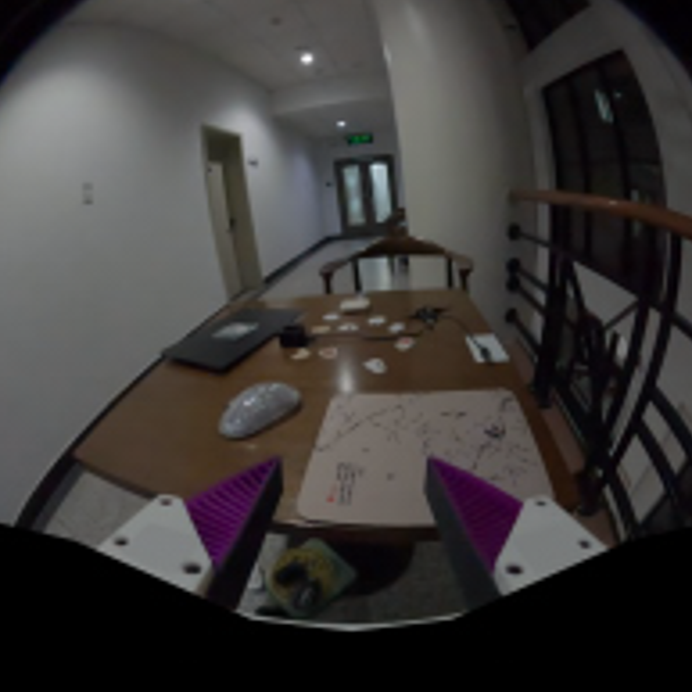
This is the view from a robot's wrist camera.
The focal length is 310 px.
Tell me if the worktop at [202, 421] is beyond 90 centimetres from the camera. No
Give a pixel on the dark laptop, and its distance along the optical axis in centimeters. [231, 338], 67.4 centimetres
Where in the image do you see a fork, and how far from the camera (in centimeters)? Not in frame
